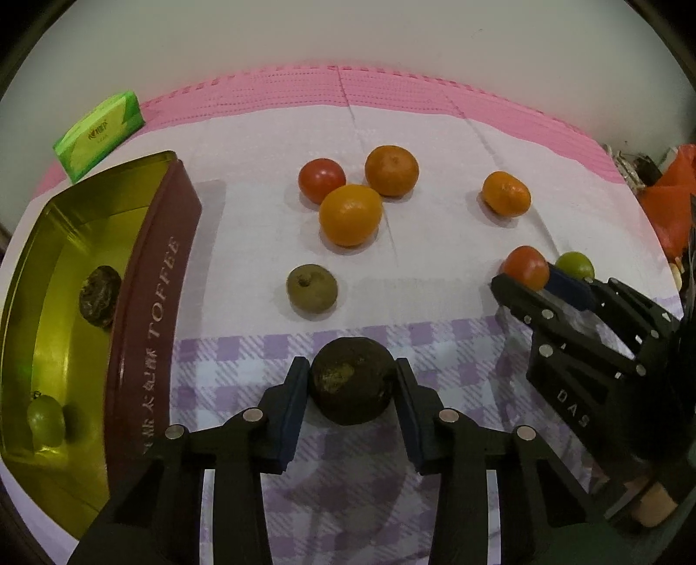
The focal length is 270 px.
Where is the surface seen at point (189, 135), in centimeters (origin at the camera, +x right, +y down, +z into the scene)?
(-16.7, -16.6, 20.7)

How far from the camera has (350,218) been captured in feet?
0.45

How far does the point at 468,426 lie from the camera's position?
70mm

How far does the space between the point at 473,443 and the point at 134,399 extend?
5.15 inches

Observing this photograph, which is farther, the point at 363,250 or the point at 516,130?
the point at 516,130

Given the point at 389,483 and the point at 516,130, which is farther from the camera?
the point at 516,130

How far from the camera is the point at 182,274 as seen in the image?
141 millimetres

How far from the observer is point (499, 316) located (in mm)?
147

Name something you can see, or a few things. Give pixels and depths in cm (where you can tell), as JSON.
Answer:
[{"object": "green fruit", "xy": [45, 420]}, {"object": "tomato", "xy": [320, 179], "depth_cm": 15.2}, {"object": "gold-lined toffee tin", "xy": [152, 278], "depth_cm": 10.7}, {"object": "green tissue pack", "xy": [99, 132]}, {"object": "small brown fruit", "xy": [311, 293], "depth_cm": 12.2}, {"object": "dark brown wrinkled fruit", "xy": [351, 380], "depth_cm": 10.4}]

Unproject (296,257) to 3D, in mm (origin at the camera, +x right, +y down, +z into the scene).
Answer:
(-31, -21, 153)

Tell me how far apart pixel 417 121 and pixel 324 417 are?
28.1 centimetres

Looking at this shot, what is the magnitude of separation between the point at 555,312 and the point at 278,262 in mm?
156

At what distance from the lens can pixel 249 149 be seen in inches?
7.71

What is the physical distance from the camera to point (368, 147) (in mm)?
205

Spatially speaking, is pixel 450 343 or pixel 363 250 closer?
pixel 450 343

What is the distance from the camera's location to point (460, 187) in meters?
0.19

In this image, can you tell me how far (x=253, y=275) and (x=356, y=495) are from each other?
12.9 centimetres

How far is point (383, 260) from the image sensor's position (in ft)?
0.51
